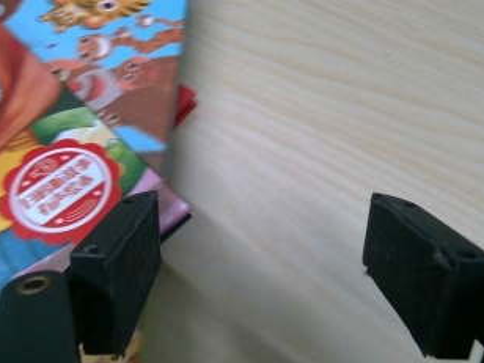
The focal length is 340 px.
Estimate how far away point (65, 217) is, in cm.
10.6
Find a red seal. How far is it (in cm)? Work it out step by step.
Position in the image: (62, 187)
Endpoints: (17, 234), (101, 149)
Apparent span = √((101 − 17)² + (234 − 149)²) = 120 px
Physical span ≈ 3.9 cm
Distance from the camera = focal length × physical span ÷ apparent span = 340 × 3.9 ÷ 120 = 11.1 cm
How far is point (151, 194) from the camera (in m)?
0.090
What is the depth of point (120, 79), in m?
0.142
